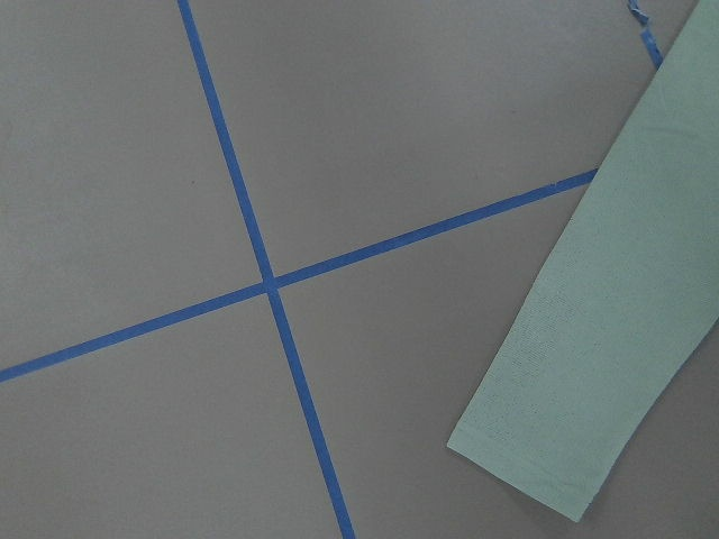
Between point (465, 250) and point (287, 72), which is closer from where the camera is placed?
point (465, 250)

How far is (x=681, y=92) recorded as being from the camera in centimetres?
47.0

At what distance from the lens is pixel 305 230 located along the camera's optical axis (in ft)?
1.531

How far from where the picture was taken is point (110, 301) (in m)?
0.464

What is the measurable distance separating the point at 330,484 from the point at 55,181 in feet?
1.215

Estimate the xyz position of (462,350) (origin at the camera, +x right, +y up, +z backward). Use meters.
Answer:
(0.087, -0.067, -0.445)

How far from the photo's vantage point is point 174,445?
44.2cm

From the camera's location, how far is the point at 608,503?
42.0cm

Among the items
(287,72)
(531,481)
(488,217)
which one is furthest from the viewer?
(287,72)

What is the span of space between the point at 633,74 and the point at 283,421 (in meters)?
0.441

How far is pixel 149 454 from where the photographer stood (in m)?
0.442

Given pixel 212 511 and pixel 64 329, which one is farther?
pixel 64 329

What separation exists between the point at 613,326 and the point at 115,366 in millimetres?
429

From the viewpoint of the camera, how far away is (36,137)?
492mm

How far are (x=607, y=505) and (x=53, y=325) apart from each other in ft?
1.621

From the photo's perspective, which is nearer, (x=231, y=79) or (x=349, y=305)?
(x=349, y=305)

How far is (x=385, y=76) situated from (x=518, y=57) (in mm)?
124

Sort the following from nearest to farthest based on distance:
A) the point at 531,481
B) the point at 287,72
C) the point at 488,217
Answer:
the point at 531,481, the point at 488,217, the point at 287,72

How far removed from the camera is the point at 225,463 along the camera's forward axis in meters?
0.439

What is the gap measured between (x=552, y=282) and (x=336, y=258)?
187 millimetres

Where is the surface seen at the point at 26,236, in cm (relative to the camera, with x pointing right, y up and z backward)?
(-30.5, 3.3, -47.7)

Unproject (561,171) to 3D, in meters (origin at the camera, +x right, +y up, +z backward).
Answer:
(0.179, 0.090, -0.465)

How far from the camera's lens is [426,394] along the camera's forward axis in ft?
1.444
